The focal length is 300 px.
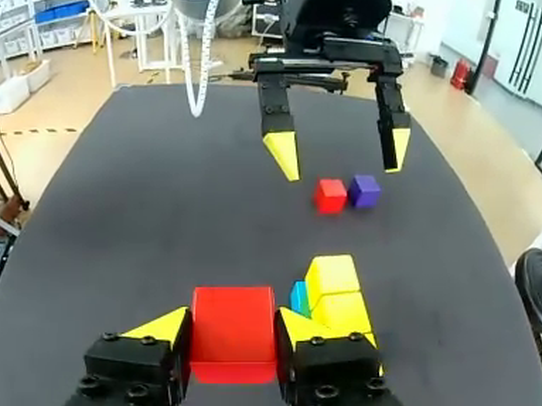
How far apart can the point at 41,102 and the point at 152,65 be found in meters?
1.112

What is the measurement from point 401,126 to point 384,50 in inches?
2.72

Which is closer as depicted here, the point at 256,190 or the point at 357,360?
the point at 357,360

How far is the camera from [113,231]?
1.013ft

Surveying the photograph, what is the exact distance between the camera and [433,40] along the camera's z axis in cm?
361.1

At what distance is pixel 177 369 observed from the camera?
0.075 metres

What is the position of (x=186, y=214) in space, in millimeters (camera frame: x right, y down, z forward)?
(-99, 13, 342)

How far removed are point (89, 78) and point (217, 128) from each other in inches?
106.37

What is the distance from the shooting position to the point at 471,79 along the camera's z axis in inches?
128.08

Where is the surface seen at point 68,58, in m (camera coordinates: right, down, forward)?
(-2.494, -1.843, 2.801)

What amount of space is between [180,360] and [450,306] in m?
0.322

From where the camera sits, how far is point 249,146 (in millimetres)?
452

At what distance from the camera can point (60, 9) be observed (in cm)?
261.2

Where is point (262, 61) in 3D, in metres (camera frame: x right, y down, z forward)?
(-0.005, -0.109, 0.213)

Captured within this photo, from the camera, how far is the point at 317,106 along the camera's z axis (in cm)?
57.5

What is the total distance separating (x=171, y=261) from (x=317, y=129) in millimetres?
342

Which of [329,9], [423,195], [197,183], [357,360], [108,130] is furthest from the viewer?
[108,130]

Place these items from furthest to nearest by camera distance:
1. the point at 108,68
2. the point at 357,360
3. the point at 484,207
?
the point at 108,68 → the point at 484,207 → the point at 357,360

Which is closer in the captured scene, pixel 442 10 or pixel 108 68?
pixel 108 68

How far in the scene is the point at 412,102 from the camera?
260.5cm

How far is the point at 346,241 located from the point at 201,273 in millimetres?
167

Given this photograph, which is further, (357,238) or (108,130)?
(108,130)

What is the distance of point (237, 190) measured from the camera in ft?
1.248
